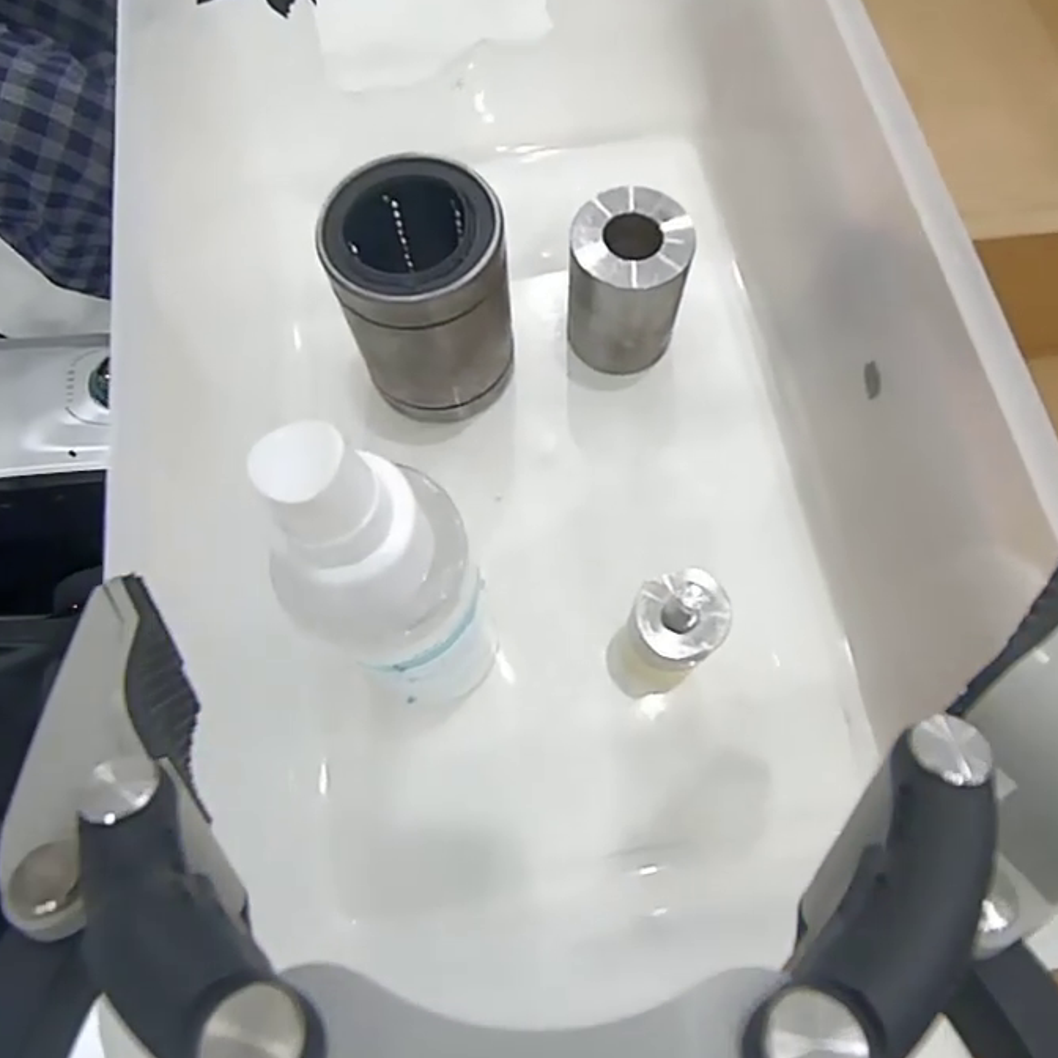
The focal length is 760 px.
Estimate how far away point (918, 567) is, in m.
0.198
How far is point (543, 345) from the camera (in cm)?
27.5
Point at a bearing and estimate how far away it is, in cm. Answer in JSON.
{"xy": [414, 309], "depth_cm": 20.1}
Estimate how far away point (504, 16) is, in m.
0.248
